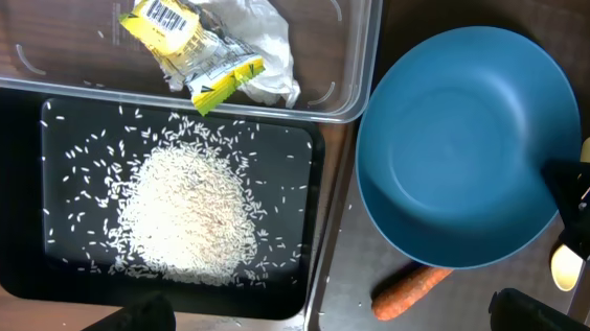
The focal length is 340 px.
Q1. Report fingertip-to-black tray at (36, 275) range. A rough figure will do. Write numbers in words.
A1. Thirty-six centimetres

